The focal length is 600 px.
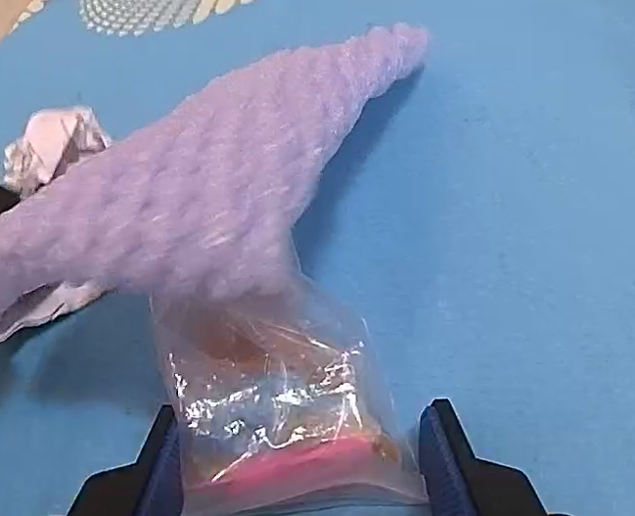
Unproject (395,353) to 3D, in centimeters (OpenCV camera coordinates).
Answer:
(1.8, 2.2, 13.7)

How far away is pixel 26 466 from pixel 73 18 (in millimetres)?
326

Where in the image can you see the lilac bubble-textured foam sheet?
[206,181]

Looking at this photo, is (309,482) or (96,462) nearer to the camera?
(309,482)

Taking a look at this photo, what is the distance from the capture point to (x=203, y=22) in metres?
0.292

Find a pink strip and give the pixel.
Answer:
[289, 470]

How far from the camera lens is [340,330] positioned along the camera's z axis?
0.436ft

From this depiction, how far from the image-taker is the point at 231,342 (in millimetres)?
128

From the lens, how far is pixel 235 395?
124 mm

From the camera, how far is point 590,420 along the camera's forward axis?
0.359ft

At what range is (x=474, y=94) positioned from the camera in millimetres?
181

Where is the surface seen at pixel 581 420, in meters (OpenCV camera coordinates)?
(0.054, 0.032, 0.110)

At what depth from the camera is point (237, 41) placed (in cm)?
26.4

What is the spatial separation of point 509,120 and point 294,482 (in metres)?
0.118

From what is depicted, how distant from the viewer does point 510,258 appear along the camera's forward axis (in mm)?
141

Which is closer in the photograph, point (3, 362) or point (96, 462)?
point (96, 462)

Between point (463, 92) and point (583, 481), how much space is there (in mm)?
125

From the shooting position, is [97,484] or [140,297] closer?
[97,484]
